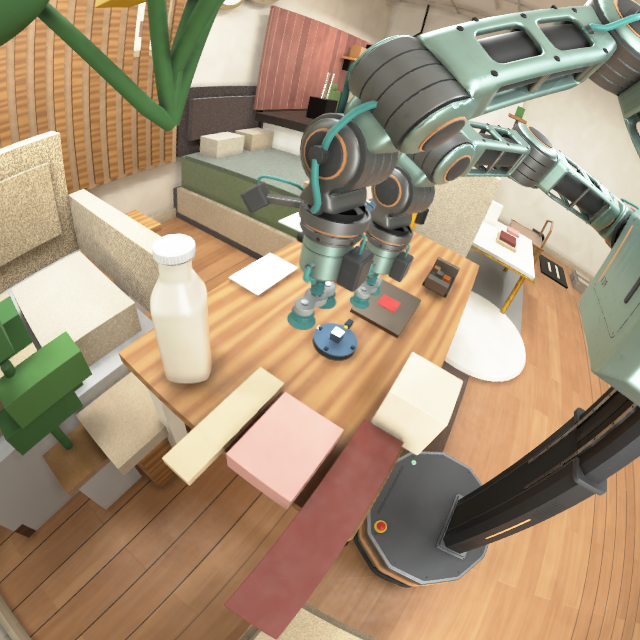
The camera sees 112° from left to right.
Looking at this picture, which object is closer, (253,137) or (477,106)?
(477,106)

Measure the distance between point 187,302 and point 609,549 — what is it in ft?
8.208

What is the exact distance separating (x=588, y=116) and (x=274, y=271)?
501.1 centimetres

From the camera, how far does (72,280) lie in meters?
1.042

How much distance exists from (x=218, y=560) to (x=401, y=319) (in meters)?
1.115

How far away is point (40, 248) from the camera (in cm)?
118.4

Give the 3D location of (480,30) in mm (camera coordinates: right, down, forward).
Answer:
(118, -214, 154)

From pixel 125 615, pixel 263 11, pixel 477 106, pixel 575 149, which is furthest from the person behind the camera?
pixel 575 149

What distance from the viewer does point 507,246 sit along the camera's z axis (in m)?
2.461

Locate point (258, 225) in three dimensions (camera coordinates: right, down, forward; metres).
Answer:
(-0.437, -0.672, 2.243)

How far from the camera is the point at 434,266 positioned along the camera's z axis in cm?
122.8

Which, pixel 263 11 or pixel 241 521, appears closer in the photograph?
pixel 241 521

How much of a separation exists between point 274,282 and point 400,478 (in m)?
0.859

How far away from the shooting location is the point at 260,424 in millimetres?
581

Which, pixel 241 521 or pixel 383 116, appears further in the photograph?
pixel 241 521

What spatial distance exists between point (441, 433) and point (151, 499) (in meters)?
1.438

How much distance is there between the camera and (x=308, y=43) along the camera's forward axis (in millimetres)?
2517

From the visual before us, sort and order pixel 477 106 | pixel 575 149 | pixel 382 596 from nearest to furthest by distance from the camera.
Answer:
pixel 477 106 < pixel 382 596 < pixel 575 149

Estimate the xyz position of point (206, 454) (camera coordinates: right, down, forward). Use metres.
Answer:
(-0.210, 0.249, 0.550)

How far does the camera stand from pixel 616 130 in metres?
2.656

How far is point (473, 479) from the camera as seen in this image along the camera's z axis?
1159 mm

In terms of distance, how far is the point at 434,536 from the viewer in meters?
0.966

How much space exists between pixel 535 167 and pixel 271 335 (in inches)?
27.47
